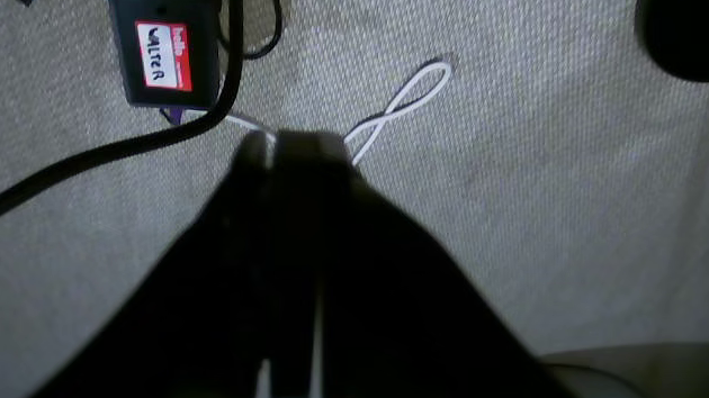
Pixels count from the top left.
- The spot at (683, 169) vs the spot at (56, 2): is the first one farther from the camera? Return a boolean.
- True
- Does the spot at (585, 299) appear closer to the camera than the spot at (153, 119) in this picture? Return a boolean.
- False
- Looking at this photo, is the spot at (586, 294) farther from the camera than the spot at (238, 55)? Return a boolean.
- True
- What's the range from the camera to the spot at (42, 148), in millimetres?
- 752mm.
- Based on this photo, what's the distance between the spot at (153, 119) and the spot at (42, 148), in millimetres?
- 153mm.
